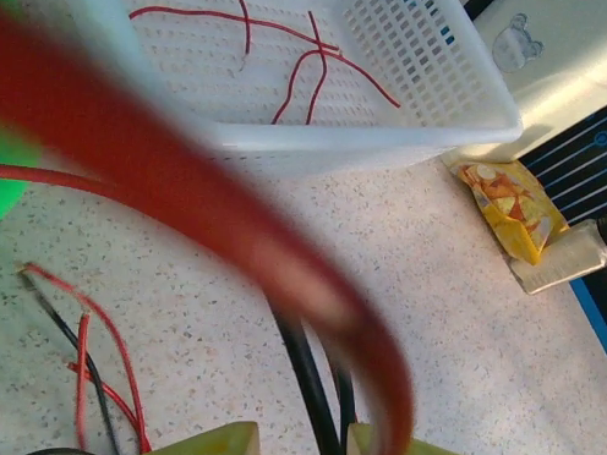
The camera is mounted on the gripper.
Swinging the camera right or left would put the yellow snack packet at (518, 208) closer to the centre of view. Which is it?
right
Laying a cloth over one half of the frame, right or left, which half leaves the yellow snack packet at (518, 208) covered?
right
